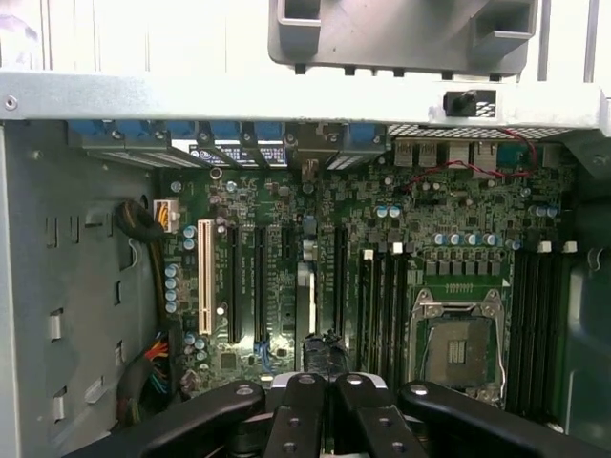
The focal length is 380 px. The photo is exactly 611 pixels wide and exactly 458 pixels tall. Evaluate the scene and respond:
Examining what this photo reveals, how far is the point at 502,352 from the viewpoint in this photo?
301 mm

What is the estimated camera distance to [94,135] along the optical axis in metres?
0.17

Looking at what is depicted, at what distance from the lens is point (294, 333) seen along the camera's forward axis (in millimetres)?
297

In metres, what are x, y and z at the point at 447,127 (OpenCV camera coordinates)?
(0.059, -0.044, 0.154)

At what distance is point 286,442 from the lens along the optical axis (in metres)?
0.07

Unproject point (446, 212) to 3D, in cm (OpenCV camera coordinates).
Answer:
(11.0, -1.6, 29.2)

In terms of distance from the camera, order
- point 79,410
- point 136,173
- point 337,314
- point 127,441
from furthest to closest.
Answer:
point 337,314 > point 136,173 > point 79,410 > point 127,441

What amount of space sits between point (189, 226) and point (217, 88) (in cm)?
16.9

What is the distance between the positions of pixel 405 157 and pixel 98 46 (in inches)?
10.05

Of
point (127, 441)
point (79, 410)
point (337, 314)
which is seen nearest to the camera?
point (127, 441)

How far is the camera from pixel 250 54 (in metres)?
0.30

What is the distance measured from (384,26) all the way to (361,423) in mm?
300

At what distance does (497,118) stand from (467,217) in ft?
0.54

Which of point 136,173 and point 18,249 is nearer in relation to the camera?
point 18,249

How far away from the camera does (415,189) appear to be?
0.947ft

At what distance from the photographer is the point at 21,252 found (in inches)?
5.82

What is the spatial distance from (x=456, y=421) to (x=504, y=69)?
0.30m

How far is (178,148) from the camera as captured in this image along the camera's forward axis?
188 mm

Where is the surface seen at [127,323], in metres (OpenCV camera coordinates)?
(-0.116, 0.059, 0.244)

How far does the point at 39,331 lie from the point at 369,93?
16.7 cm

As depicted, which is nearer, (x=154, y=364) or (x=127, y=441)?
(x=127, y=441)

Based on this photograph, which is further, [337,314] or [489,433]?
[337,314]

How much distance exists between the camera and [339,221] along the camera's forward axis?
0.29 m
